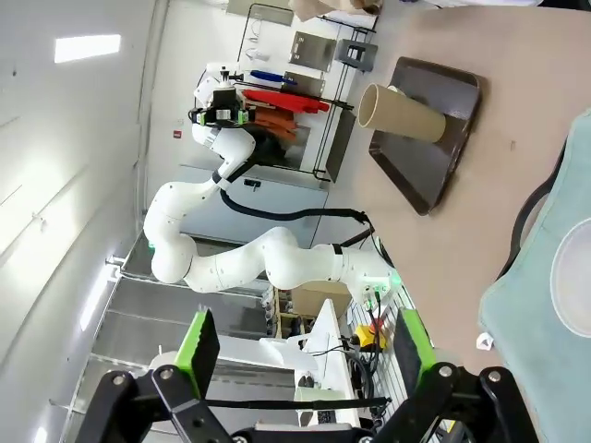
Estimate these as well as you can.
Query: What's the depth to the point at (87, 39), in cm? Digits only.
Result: 163.6
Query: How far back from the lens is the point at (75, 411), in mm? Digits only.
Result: 2135
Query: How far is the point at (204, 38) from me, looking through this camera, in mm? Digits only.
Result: 3002
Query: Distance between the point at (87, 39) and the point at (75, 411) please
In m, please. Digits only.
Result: 2.930
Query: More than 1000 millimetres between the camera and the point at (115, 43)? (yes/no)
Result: Yes.
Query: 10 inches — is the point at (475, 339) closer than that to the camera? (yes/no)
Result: No.
